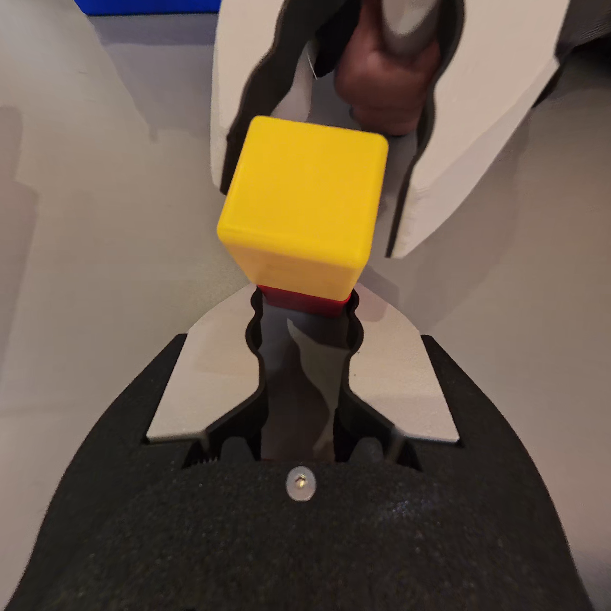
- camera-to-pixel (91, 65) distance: 0.191 m
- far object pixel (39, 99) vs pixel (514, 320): Pixel (39, 99)
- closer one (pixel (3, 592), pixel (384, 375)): Pixel (384, 375)
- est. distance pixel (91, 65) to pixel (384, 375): 0.295 m
